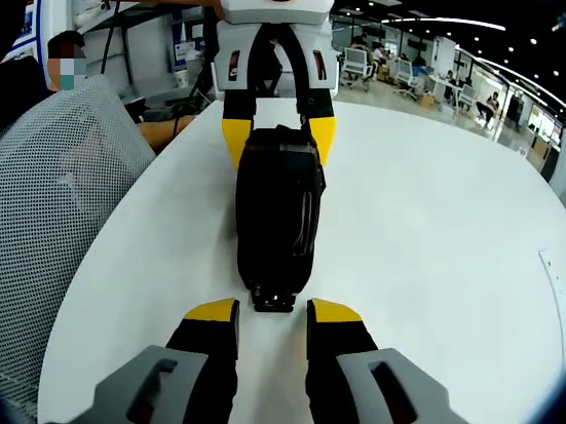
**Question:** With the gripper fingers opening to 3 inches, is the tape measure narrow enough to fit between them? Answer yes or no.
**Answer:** Yes.

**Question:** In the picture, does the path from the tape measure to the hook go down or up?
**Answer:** Down.

